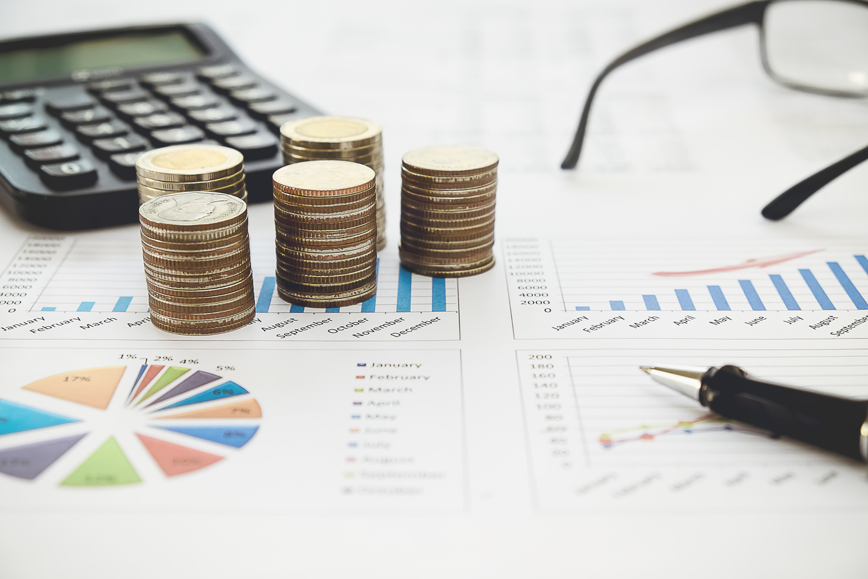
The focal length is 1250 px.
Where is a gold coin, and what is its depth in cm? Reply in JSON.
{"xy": [192, 212], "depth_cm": 29.2}
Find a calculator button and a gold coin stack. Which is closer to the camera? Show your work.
Calculator button: at (68, 175), depth ≈ 33.7 cm
Gold coin stack: at (325, 233), depth ≈ 30.2 cm
Depths: 30.2 < 33.7
Closer: gold coin stack
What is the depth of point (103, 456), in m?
0.26
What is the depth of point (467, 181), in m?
0.31
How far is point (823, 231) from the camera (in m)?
0.35
